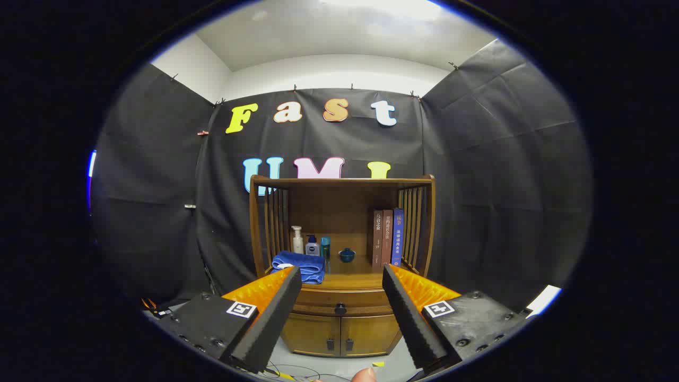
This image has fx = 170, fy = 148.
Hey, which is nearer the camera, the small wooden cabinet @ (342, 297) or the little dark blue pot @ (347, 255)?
small wooden cabinet
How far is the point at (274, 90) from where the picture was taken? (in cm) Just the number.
125.6
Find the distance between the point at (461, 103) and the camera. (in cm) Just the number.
77.8
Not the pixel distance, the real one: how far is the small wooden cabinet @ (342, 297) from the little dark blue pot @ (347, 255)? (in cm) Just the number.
25.3
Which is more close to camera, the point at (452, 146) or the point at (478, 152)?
point at (478, 152)
